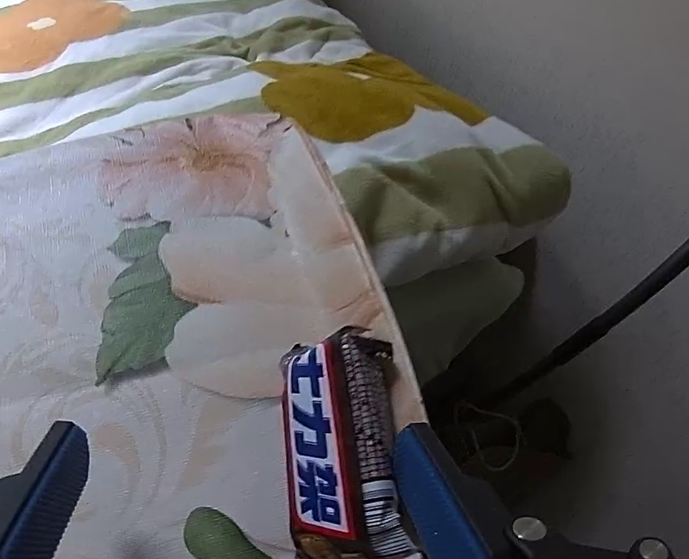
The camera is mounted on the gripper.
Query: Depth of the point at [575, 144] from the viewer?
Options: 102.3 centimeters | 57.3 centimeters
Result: 57.3 centimeters
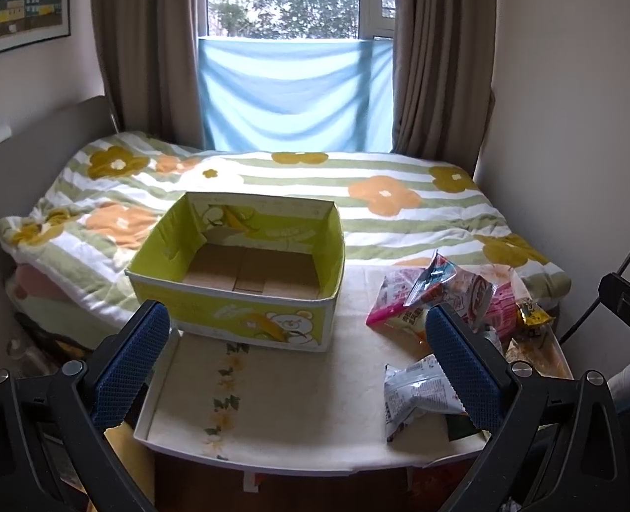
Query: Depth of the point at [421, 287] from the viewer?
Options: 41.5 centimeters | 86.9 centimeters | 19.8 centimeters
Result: 41.5 centimeters
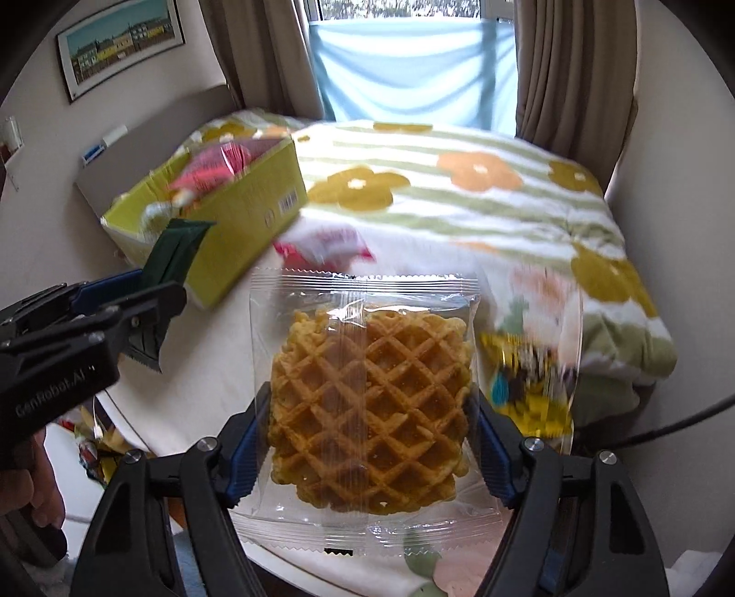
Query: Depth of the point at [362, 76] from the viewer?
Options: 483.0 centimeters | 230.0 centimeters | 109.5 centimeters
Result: 109.5 centimeters
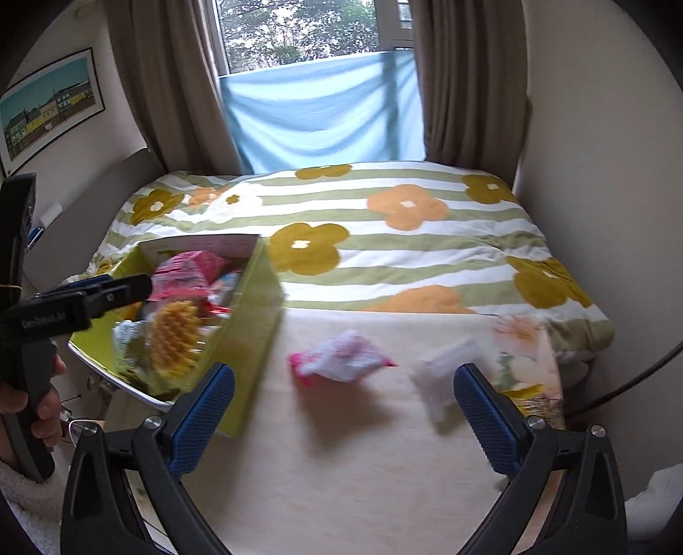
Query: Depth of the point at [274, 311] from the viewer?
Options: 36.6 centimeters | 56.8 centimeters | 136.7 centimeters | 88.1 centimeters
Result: 36.6 centimeters
